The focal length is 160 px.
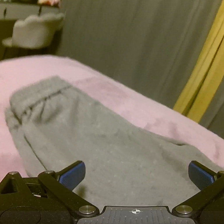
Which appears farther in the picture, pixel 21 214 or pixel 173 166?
pixel 173 166

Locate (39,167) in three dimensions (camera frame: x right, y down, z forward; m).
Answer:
(-0.095, 0.068, 0.185)

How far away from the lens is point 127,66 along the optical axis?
1205mm

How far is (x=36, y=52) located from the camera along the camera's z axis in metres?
1.334

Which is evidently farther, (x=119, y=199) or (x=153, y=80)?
(x=153, y=80)

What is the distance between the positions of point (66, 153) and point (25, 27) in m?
1.195

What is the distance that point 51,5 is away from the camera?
131.9 centimetres

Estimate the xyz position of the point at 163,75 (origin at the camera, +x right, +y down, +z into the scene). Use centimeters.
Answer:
(35.7, -26.4, 110.3)

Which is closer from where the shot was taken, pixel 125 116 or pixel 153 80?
pixel 125 116

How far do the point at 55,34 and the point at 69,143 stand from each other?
1515 millimetres

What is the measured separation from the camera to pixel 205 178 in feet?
0.300

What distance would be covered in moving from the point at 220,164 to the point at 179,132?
13.8 cm

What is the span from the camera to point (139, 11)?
1.026 meters

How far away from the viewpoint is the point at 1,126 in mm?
241

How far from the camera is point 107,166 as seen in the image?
23.5 cm

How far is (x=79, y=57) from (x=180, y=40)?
0.852 m

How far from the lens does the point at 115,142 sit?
10.87 inches

